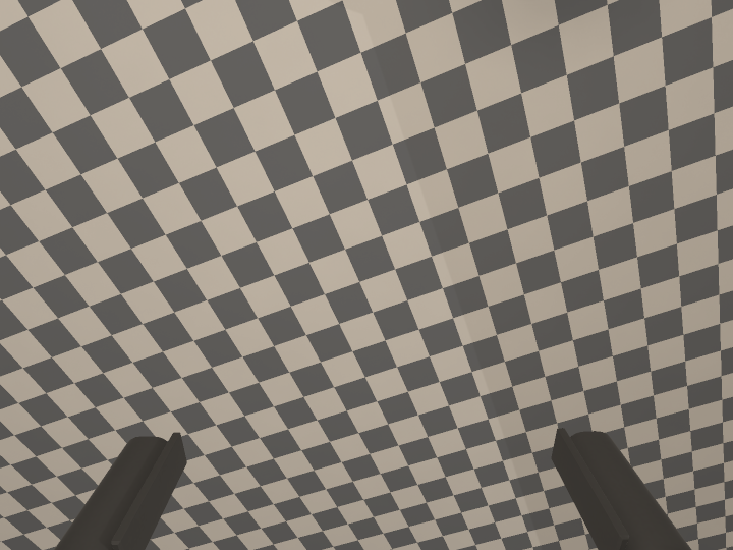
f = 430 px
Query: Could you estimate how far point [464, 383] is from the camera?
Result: Roughly 301 millimeters
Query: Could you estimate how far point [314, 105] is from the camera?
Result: Roughly 221 millimeters
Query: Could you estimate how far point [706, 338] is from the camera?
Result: Roughly 289 millimeters
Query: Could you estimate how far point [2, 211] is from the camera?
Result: Roughly 241 millimeters
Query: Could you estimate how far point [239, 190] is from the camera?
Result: Roughly 239 millimeters
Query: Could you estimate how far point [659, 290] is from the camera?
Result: Roughly 272 millimeters
